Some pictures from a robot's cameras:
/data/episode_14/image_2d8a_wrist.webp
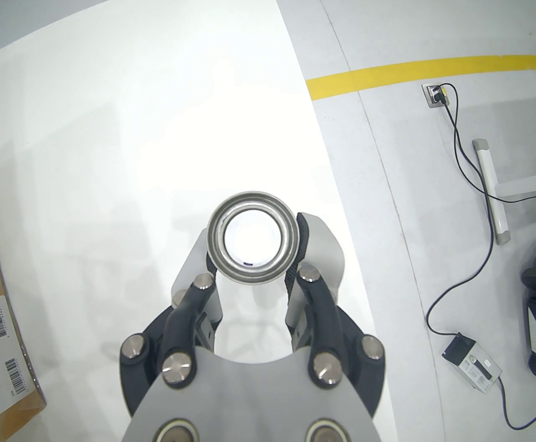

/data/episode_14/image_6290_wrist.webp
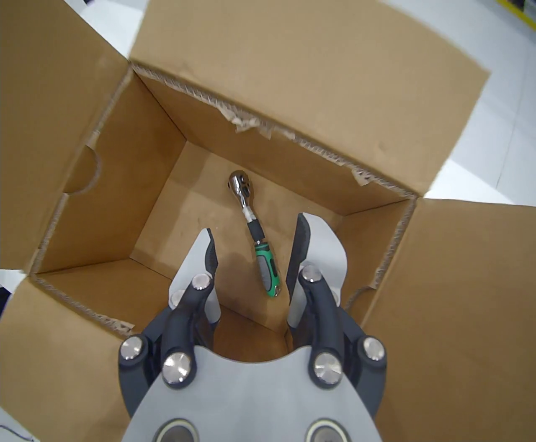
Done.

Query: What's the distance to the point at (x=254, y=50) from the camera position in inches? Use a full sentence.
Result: Looking through the camera, the point at (x=254, y=50) is about 6.4 in away.
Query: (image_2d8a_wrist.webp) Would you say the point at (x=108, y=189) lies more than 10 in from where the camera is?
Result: no
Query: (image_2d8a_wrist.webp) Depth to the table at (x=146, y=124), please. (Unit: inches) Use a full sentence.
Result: The table at (x=146, y=124) lies at roughly 7.3 in from the camera.
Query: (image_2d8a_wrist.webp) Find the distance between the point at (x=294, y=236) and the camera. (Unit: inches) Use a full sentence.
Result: From where the picture was taken, the point at (x=294, y=236) is about 3.6 in away.
